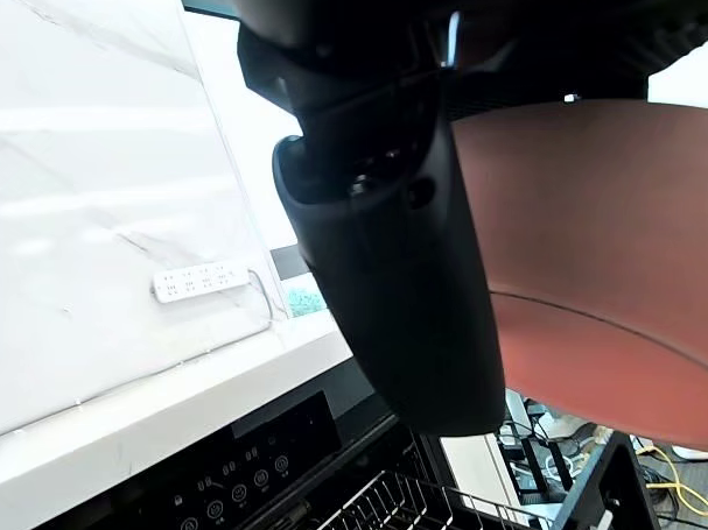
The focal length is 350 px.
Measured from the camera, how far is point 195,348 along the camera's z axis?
1.994 feet

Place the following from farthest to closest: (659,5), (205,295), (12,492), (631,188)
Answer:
(205,295)
(12,492)
(631,188)
(659,5)

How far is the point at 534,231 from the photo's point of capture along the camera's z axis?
7.4cm

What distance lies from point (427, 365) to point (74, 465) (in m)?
0.39

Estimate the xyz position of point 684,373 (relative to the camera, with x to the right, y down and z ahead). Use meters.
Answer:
(0.068, 0.022, 0.070)

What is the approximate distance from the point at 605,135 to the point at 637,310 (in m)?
0.03

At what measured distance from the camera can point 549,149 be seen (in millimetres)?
67

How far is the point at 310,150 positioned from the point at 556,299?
0.201 feet

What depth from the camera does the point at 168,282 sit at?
2.145 ft

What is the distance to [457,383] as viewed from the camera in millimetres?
69

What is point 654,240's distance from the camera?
0.06 meters

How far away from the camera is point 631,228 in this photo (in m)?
0.06

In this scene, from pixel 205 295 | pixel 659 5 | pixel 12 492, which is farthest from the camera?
pixel 205 295

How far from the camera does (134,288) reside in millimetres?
620

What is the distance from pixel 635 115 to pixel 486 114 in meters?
0.03

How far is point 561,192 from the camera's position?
68mm

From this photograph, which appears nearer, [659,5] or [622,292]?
[659,5]

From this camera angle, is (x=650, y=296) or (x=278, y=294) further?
(x=278, y=294)

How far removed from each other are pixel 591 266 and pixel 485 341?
0.03 metres

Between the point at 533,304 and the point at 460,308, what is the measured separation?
0.03 metres

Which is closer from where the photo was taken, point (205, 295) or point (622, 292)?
point (622, 292)

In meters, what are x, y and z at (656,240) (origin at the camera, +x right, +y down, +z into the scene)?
(0.055, -0.004, 0.063)

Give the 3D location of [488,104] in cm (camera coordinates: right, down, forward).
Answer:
(2.7, -3.2, 7.0)
